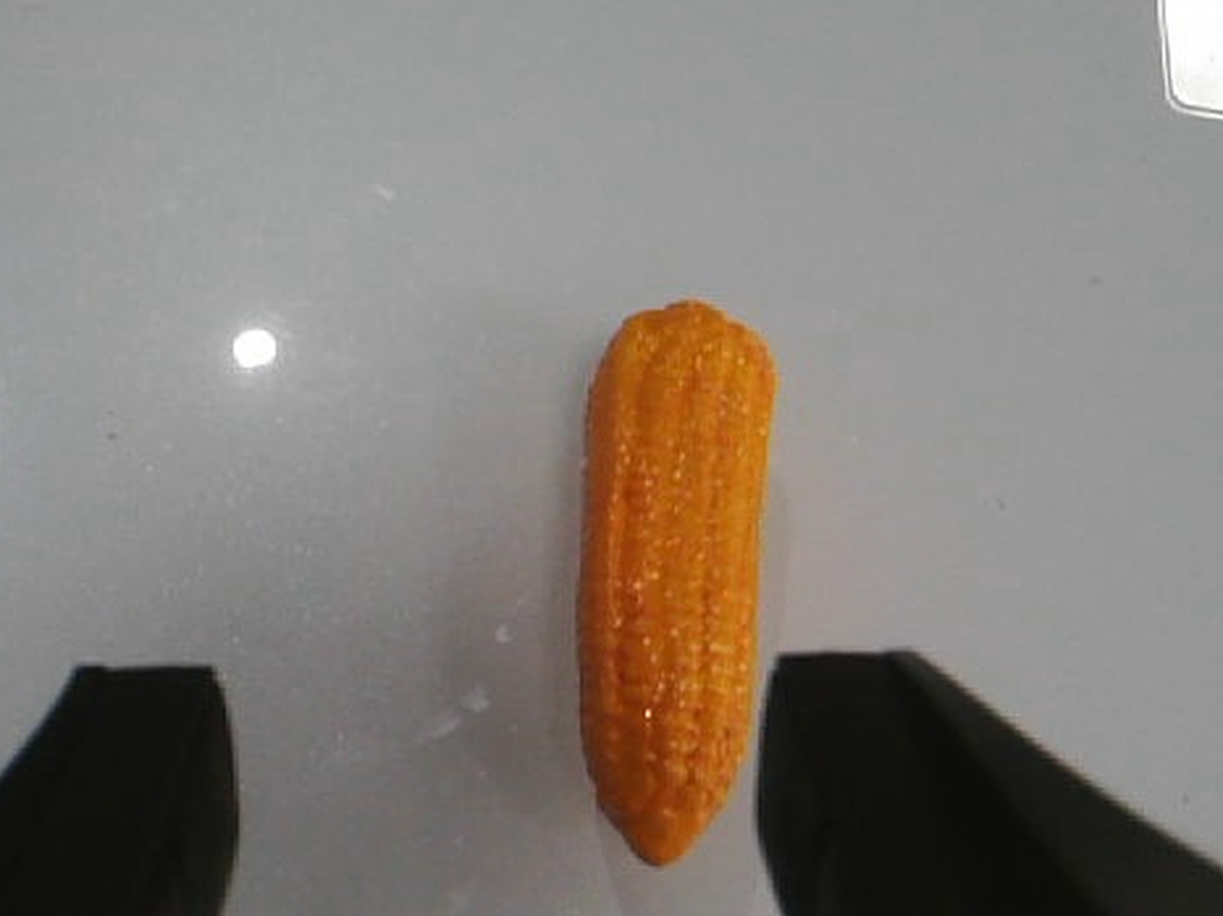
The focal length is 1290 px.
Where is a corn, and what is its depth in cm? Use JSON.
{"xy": [688, 381], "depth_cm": 31.1}
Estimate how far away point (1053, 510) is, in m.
0.34
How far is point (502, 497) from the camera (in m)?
0.34
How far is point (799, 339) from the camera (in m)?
0.37
